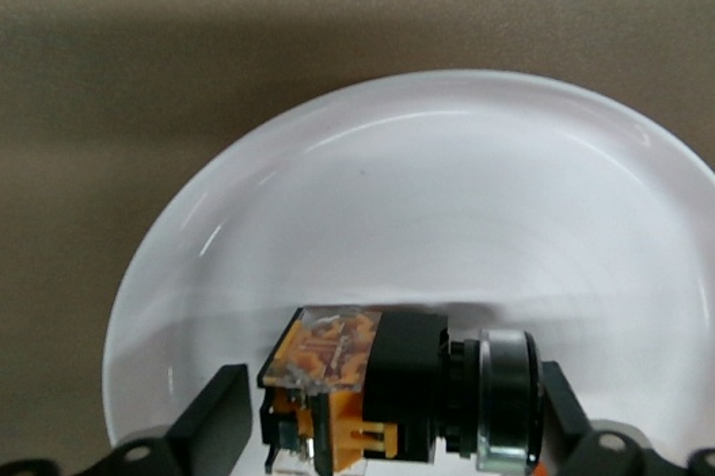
is the white plate at (436,197) left of the gripper?
nope
Ignoring horizontal offset, is the orange switch at (395,393) down or up from the white plate at (436,197) in the frame?
down
